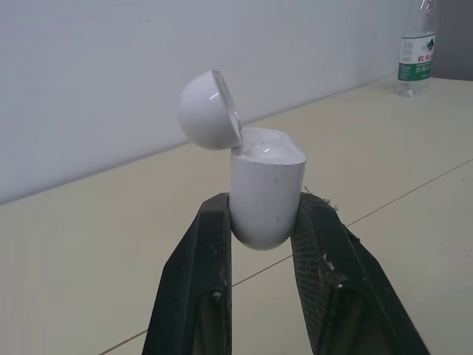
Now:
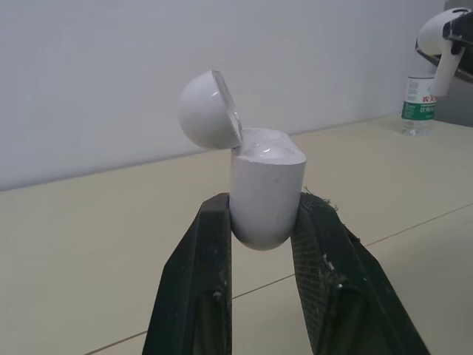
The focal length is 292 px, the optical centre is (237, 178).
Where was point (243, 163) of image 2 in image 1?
moved
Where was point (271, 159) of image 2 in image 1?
moved
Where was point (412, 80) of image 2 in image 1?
[406, 40]
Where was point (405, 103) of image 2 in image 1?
[400, 64]
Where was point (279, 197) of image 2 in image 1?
moved
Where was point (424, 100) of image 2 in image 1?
[419, 60]
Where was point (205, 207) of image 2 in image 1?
on the gripper
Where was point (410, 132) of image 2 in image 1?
[407, 93]
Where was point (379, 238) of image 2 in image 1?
[384, 204]
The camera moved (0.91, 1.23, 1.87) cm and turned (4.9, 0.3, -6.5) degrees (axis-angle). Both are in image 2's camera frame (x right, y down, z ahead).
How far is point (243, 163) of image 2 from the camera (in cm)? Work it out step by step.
Match in image 1: it moved, so can't triangulate
Depth by eye ≈ 7.6 cm
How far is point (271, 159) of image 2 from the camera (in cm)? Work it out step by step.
Match in image 1: it moved, so can't triangulate
Depth by eye ≈ 7.5 cm
